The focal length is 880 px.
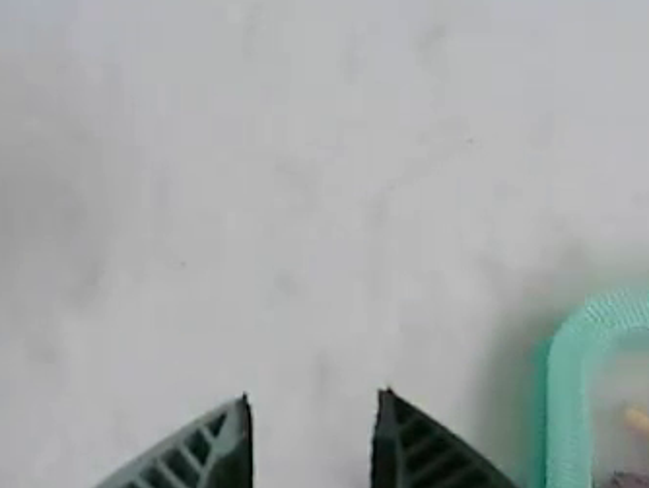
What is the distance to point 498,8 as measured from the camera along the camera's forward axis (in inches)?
9.37

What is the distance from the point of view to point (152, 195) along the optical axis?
0.222 m

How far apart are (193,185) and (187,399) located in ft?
0.177

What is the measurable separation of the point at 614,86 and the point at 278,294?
4.14 inches

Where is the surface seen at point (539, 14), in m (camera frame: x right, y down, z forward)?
(0.057, -0.061, 0.239)

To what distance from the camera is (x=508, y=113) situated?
23.3 cm

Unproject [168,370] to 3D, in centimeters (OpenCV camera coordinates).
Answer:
(-3.9, 3.1, 21.5)

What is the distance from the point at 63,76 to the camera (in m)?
0.226

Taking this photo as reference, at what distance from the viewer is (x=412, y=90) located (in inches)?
9.14

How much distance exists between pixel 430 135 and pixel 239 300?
6.6 centimetres

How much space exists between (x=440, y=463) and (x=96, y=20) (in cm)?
16.3

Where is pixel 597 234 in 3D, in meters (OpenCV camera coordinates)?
(0.070, -0.002, 0.229)

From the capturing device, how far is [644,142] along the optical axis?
0.768 feet

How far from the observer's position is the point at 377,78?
232mm

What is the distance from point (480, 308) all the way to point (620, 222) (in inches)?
1.71

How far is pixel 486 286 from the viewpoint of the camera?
22.4cm

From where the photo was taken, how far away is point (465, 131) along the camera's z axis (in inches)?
9.09
